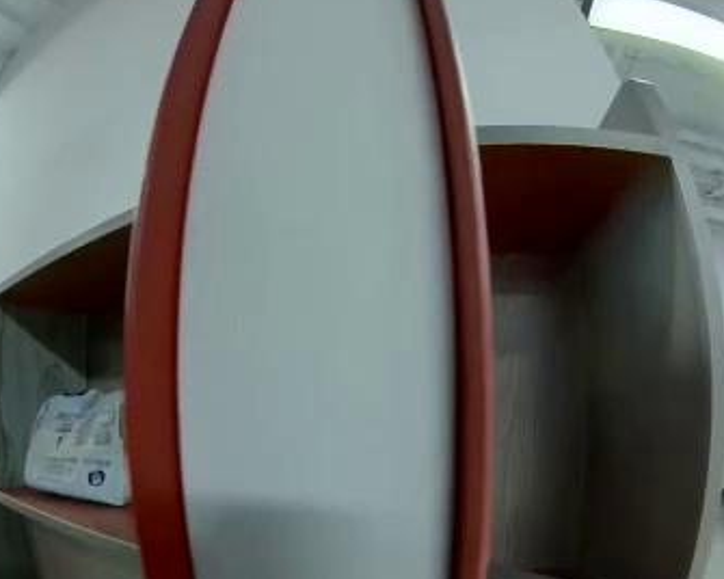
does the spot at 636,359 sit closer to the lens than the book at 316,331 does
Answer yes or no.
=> no
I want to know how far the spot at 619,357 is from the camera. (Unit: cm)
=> ~18.1 cm
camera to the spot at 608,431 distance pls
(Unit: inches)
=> ~7.1 in
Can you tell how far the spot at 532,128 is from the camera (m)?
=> ~0.145 m
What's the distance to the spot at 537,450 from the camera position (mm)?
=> ~212 mm
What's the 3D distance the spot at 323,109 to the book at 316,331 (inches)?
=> ~1.9 in
